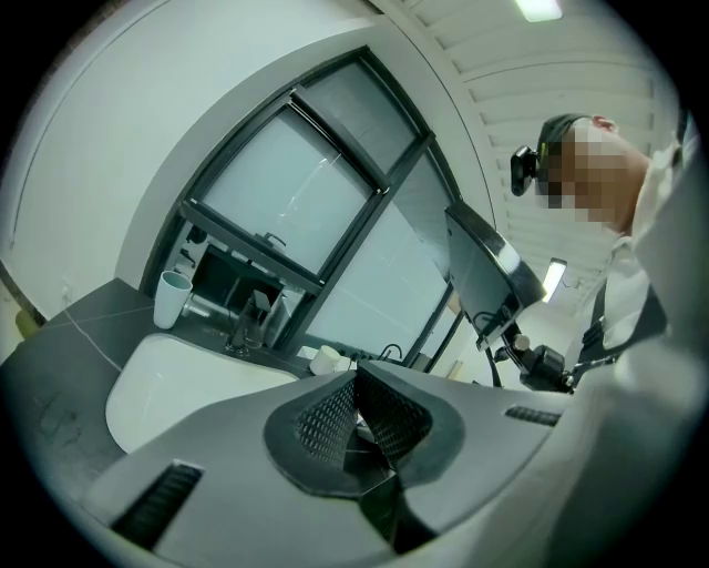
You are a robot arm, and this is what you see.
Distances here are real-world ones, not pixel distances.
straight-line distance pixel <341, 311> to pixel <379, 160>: 1.19 meters.
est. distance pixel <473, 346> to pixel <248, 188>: 3.41 meters.
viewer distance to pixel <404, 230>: 1.38 meters.
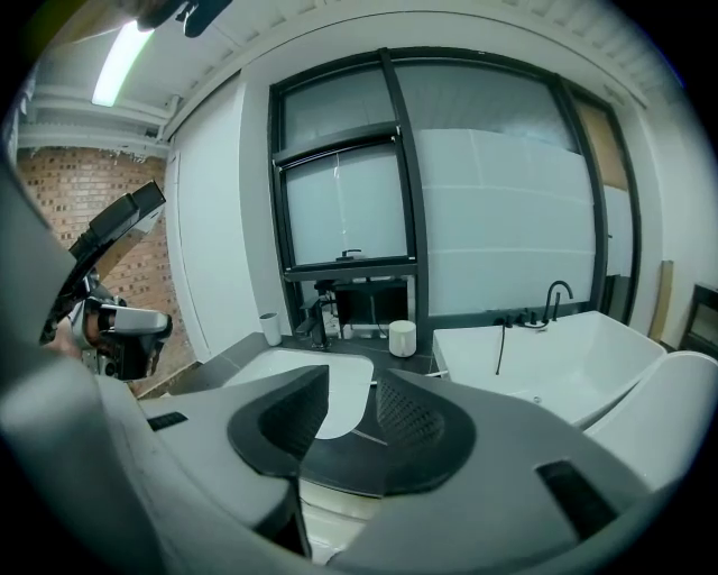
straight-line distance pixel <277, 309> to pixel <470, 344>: 1.27 meters.
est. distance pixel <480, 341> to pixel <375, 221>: 0.98 meters.
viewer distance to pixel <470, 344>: 0.87 meters.
